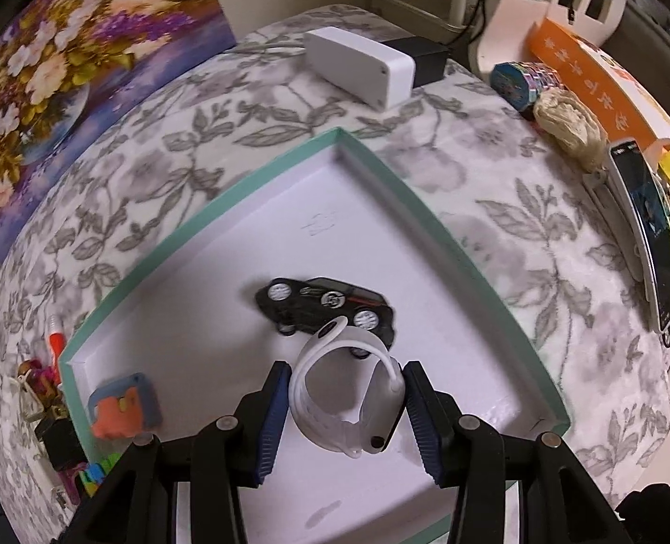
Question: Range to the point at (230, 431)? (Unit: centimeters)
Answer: 6.9 cm

